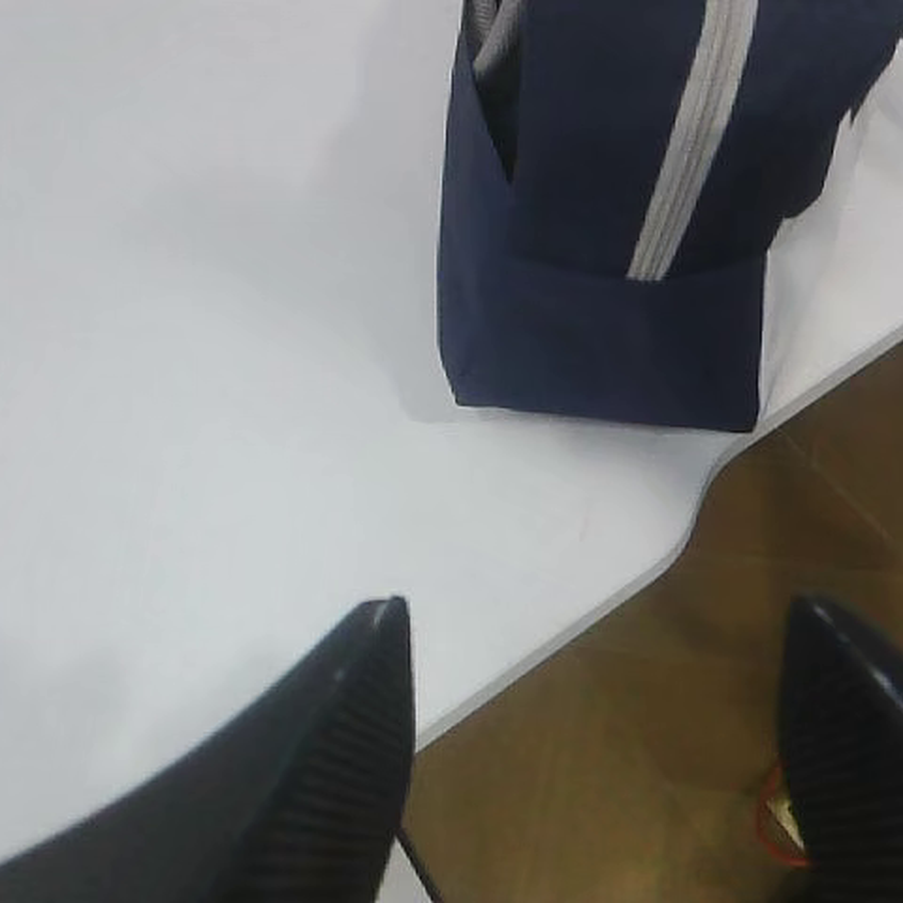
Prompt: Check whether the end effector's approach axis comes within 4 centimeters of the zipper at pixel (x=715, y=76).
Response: no

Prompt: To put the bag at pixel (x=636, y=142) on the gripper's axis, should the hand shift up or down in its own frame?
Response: up

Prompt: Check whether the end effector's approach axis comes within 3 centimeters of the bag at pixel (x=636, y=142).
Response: no

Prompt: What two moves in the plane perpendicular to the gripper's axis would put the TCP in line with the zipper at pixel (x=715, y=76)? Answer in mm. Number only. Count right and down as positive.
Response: (37, -72)

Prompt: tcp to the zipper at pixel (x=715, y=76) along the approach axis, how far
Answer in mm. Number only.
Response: 200

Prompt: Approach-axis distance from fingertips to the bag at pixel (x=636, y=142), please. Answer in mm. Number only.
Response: 206

